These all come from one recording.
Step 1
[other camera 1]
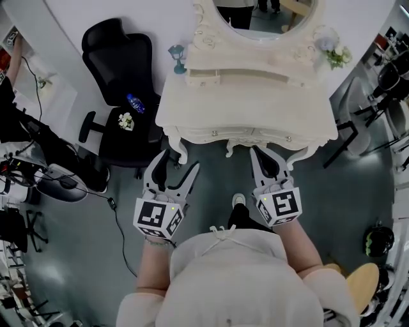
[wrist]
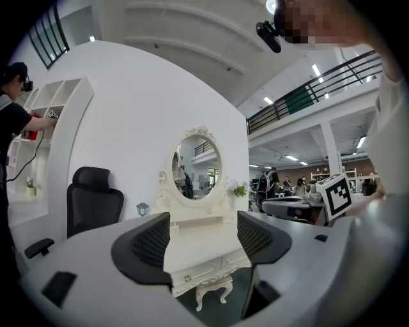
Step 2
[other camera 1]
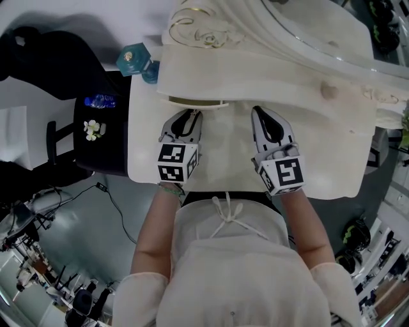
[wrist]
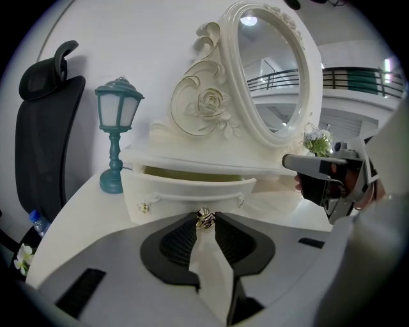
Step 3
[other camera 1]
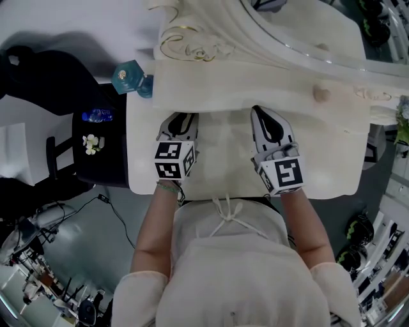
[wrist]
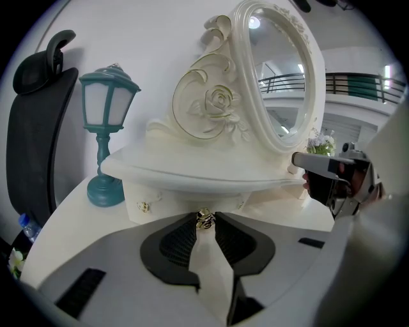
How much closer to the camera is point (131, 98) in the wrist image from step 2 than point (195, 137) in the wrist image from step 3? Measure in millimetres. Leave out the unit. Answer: 82
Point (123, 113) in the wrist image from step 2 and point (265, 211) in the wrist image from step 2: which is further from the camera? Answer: point (265, 211) in the wrist image from step 2
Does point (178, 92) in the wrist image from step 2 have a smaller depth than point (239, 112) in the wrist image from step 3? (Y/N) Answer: Y
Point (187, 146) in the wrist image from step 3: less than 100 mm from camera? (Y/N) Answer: N
